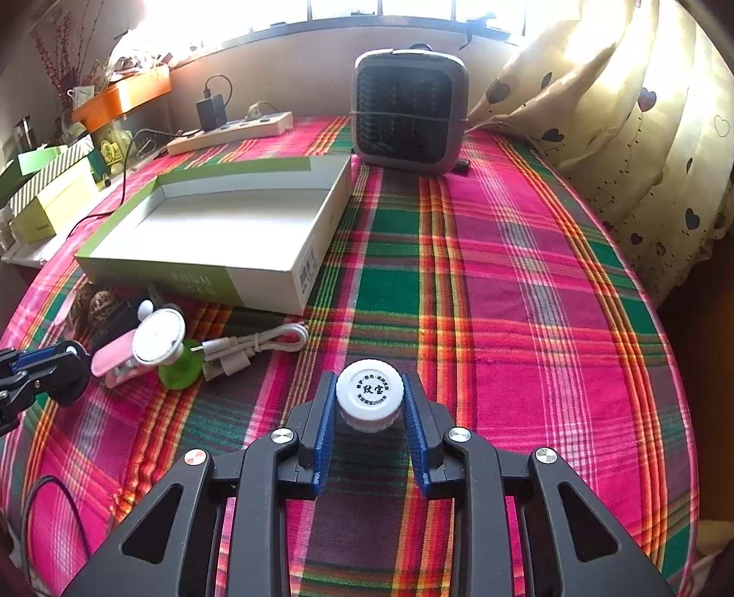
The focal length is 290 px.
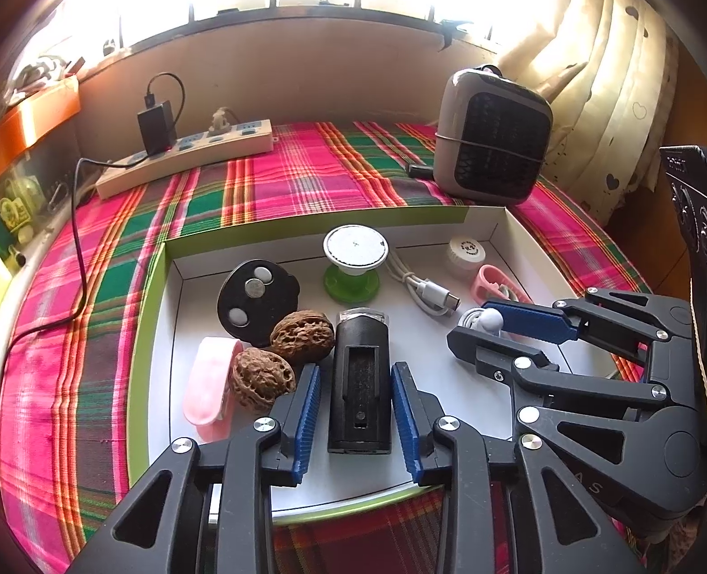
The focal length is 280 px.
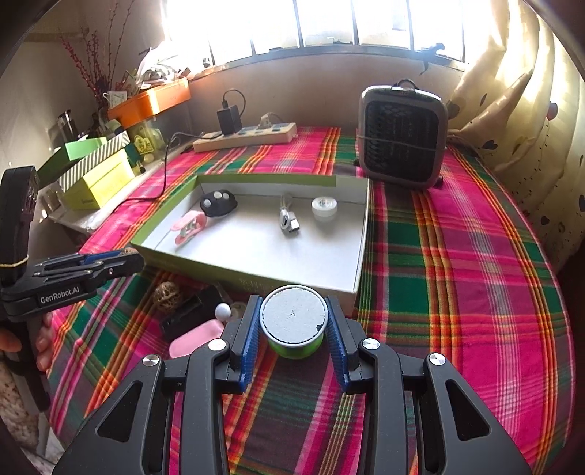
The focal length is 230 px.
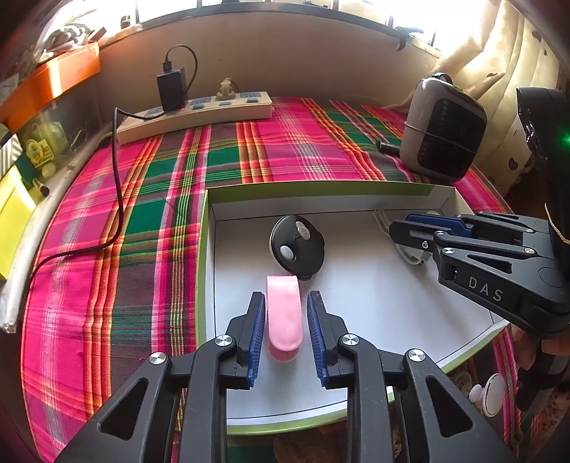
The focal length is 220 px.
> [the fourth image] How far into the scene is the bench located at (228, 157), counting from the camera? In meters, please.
0.226 m.
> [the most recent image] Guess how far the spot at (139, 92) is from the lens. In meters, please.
0.313 m.
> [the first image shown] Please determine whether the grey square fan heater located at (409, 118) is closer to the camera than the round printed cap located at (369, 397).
No.
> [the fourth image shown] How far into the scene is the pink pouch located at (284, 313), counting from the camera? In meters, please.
0.108 m.
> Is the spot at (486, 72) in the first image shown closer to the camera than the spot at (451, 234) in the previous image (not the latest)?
No.
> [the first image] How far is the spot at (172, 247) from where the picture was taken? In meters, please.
0.212 m.
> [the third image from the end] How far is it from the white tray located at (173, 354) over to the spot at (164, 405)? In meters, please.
0.032 m.
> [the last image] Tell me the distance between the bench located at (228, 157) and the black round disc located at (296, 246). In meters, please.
0.150 m.
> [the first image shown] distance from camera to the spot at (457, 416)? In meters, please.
0.123 m.
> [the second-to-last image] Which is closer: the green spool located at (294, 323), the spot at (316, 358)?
The green spool located at (294, 323).
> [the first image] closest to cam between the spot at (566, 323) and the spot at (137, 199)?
The spot at (566, 323).
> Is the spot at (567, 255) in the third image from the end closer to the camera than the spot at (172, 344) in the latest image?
No.
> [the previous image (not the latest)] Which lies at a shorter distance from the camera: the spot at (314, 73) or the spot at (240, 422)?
The spot at (240, 422).
